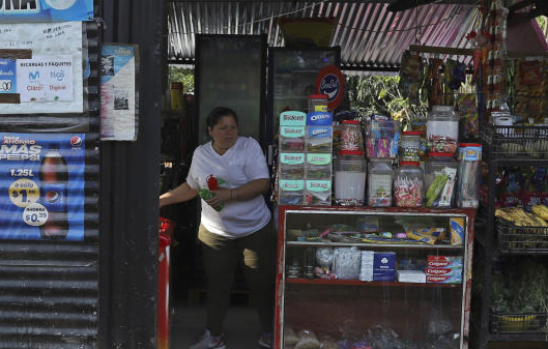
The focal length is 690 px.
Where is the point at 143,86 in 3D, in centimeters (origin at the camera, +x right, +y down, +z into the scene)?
(-81, -55, 433)

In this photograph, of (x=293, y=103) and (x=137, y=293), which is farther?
(x=293, y=103)

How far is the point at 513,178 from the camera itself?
5.45 meters

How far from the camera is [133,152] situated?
432 centimetres

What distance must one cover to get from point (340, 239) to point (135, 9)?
202 cm

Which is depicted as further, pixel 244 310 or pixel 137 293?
pixel 244 310

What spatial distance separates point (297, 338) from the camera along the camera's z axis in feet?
15.8

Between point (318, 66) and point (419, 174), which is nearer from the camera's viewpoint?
point (419, 174)

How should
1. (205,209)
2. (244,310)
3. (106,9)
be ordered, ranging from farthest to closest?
(244,310) > (205,209) > (106,9)

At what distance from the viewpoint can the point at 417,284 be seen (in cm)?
477

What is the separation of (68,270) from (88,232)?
0.90ft

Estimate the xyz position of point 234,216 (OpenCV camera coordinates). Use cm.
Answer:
(-30, 33, 531)

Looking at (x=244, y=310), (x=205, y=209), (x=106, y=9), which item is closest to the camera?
(x=106, y=9)

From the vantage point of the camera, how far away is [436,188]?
464 centimetres

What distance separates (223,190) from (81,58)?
146 cm

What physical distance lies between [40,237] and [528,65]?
16.0 ft

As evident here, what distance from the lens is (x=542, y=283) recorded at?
4919mm

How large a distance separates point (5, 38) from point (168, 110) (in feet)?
12.5

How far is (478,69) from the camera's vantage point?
21.1 ft

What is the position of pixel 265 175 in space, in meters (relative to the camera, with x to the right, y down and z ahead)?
(-0.06, 0.01, 5.27)

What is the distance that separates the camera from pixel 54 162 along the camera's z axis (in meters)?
4.32

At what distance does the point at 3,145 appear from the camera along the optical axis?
14.2ft

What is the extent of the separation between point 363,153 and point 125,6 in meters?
1.80
